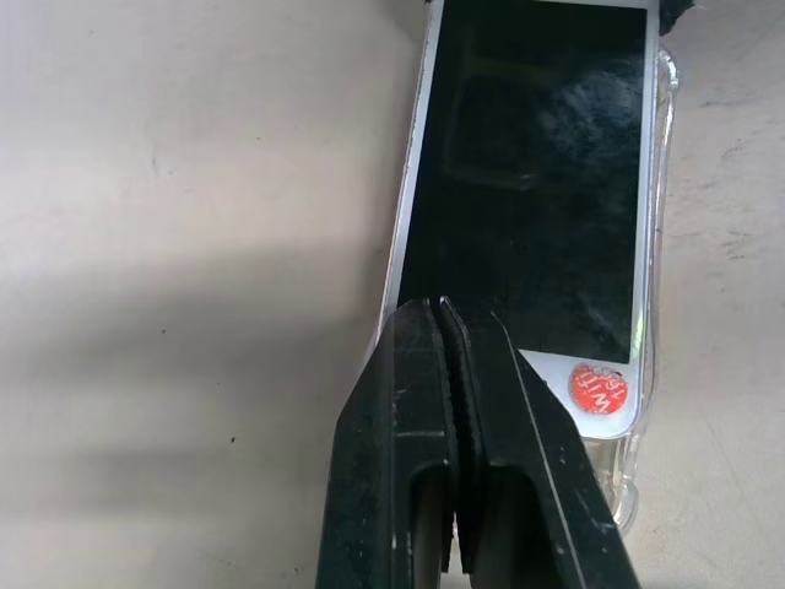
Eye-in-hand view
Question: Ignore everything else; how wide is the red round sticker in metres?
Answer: Around 0.011 meters, I'd say.

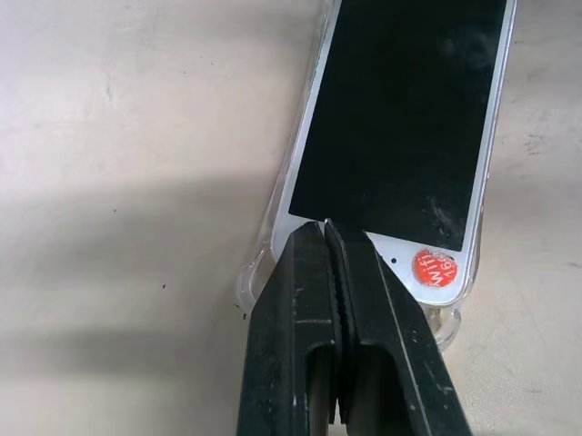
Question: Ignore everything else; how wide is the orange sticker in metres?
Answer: Around 0.011 meters, I'd say.

